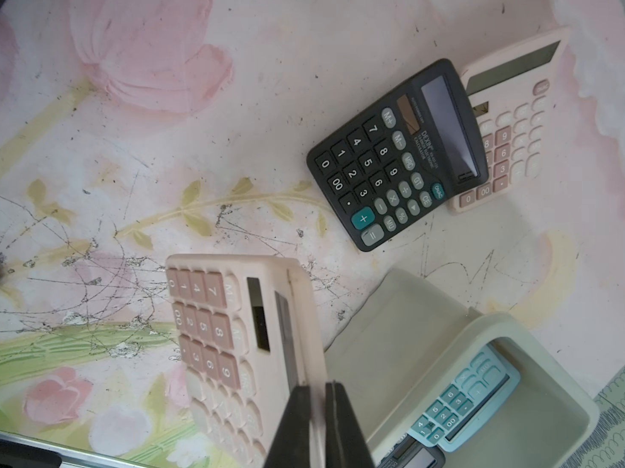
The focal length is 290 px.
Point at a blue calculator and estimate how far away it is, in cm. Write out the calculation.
Pixel: (469, 400)
Endpoints: (429, 446), (505, 359)
Span in the image = sqrt((505 - 429)^2 + (446 - 359)^2) = 116 px
Actual span: about 12.1 cm
Distance = focal length * actual span / span in the image = 290 * 12.1 / 116 = 30.2 cm
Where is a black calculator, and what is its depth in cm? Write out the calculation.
Pixel: (403, 157)
Endpoints: (372, 104), (435, 208)
Span in the image = sqrt((435 - 372)^2 + (208 - 104)^2) = 122 px
Actual span: about 11.8 cm
Distance = focal length * actual span / span in the image = 290 * 11.8 / 122 = 28.0 cm
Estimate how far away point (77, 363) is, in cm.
27.9
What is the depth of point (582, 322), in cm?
46.4
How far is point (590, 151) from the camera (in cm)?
35.9
